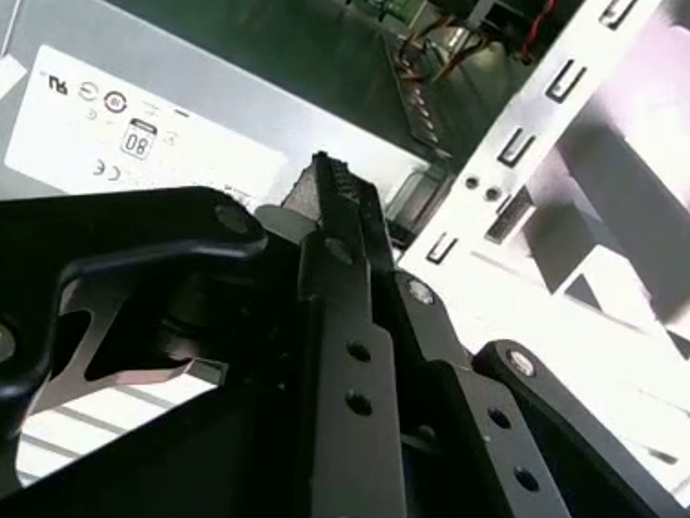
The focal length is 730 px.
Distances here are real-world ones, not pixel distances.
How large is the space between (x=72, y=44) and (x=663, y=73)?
0.945 feet

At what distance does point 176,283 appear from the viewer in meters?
0.106

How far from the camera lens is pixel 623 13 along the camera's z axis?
0.185 metres

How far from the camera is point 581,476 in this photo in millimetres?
107

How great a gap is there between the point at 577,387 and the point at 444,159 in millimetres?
305

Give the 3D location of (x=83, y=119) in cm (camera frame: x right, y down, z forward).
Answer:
(-7.8, -4.2, 20.9)

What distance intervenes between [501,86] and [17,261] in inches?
8.32

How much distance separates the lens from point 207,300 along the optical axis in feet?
0.361

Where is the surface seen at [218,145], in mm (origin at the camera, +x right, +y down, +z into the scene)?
(-38, -34, 216)

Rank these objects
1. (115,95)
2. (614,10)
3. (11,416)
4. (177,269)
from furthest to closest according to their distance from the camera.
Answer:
(115,95) → (614,10) → (177,269) → (11,416)

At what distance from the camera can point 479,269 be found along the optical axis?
0.433 m

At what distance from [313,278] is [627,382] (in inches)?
16.75

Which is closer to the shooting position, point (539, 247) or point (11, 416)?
point (11, 416)

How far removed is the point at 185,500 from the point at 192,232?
4.5 centimetres

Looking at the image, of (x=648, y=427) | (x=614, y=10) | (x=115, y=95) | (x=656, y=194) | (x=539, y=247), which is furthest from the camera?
(x=648, y=427)

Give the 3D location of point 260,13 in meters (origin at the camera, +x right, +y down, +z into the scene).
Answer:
(-0.031, -0.090, 0.263)

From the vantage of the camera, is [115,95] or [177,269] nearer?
[177,269]

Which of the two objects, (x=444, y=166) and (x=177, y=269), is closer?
(x=177, y=269)

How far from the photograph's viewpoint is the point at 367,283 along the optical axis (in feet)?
0.387

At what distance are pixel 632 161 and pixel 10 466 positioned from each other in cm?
33.4

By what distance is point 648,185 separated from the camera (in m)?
0.331

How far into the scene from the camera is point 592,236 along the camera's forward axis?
1.249 feet

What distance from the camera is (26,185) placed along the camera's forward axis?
22.0cm
